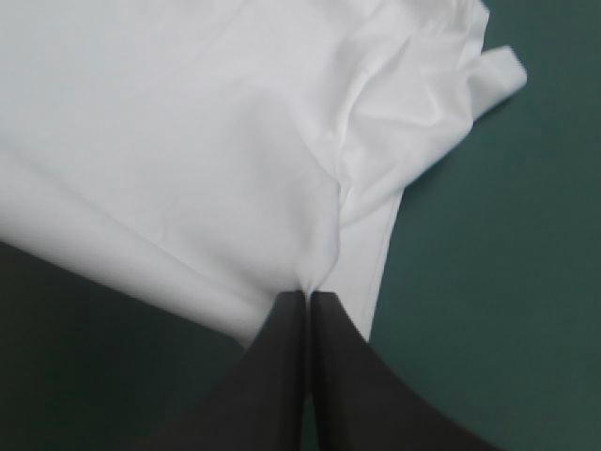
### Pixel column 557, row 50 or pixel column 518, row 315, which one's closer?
pixel column 518, row 315

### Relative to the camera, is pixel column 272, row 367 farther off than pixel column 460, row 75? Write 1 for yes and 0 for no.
0

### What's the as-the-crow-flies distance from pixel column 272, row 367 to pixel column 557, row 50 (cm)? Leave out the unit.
31.0

